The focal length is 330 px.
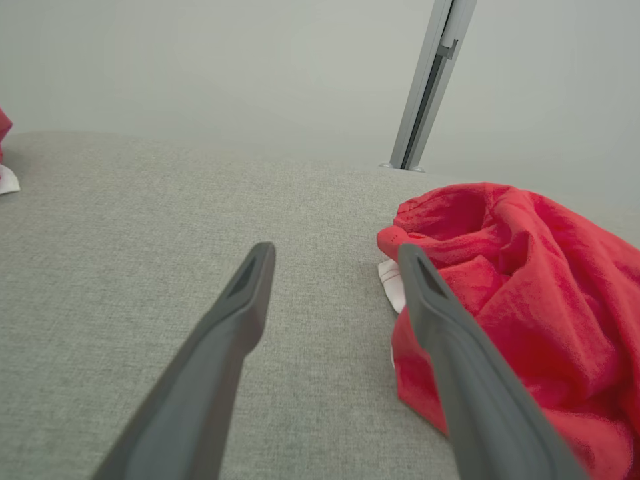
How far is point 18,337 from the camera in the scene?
0.18 metres

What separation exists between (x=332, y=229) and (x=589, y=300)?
0.617 feet

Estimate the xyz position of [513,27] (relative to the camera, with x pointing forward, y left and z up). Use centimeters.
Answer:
(55.1, -35.9, 39.7)

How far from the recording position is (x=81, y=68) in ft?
2.02

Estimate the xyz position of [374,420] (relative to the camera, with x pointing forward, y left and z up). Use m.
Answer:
(0.166, -0.028, -0.093)

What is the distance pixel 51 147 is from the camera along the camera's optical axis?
0.37 meters

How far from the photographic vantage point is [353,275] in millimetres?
241

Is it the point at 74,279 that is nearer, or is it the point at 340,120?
the point at 74,279

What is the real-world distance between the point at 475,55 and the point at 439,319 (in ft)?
2.26

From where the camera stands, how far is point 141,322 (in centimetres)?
19.6

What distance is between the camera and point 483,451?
0.05 meters

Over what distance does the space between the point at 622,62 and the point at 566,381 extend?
78.1 cm

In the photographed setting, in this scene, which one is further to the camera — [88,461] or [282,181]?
[282,181]

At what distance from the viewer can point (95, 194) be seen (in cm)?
29.1

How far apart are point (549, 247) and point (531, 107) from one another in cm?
65.4

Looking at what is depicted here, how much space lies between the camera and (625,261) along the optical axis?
0.481 ft

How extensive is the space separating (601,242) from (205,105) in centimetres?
68.0

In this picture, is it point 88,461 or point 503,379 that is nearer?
point 503,379

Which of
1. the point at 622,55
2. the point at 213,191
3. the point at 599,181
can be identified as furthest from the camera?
the point at 599,181

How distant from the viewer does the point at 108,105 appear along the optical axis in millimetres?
657

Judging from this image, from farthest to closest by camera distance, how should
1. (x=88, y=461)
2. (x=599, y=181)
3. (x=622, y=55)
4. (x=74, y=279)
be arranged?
(x=599, y=181) > (x=622, y=55) > (x=74, y=279) > (x=88, y=461)

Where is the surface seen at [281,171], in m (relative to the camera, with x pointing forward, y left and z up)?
(0.376, 0.044, 0.080)

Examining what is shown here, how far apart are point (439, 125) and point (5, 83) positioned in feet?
2.86
